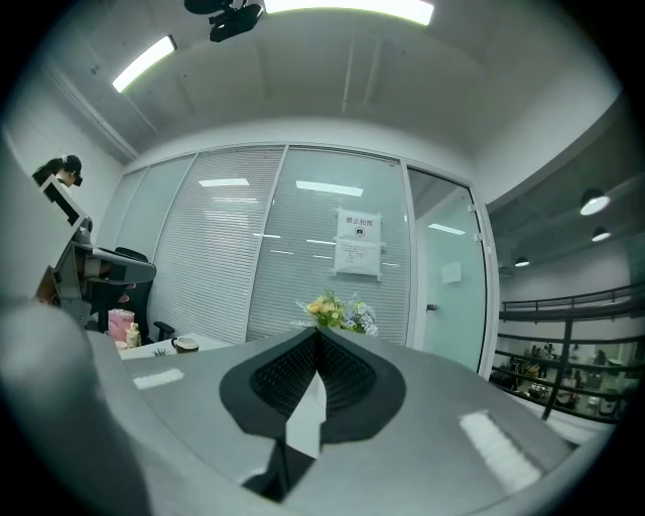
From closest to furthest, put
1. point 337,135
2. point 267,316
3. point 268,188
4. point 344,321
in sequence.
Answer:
point 344,321
point 267,316
point 268,188
point 337,135

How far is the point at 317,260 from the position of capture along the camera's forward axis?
989 millimetres

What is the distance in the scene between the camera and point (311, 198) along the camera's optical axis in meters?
1.094

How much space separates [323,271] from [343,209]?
1.557ft

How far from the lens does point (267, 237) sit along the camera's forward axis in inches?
40.11

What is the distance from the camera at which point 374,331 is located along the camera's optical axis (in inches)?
14.22

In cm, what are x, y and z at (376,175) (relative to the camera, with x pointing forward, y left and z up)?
(115.7, -45.9, 66.5)

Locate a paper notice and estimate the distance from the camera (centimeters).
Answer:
[358, 244], 100.3 centimeters

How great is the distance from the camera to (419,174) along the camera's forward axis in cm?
124.1

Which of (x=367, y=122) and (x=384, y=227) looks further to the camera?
(x=367, y=122)

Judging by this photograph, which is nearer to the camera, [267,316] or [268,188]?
[267,316]

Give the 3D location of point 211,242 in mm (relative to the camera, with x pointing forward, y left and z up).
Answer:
(1003, 835, 95)

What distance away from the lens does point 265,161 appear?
118.3 cm

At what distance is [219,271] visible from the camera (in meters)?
0.955

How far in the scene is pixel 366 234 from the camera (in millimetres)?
1020

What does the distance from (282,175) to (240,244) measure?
640mm

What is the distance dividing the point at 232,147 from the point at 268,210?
91.8 centimetres

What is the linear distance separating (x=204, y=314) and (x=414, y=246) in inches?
62.54
